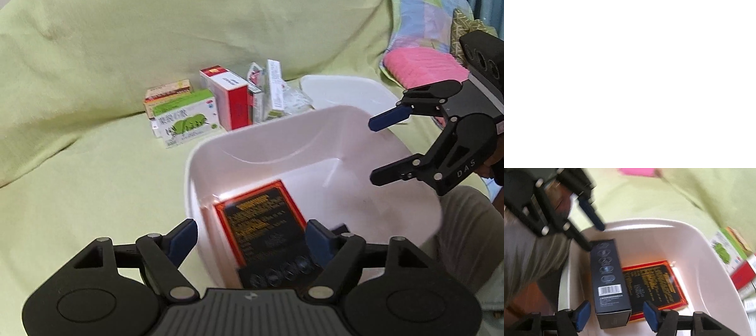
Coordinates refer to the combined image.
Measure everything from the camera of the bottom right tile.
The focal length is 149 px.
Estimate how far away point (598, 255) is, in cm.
22.3
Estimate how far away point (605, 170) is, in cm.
80.1
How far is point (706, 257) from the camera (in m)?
0.22
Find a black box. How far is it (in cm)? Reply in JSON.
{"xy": [609, 279], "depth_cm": 19.7}
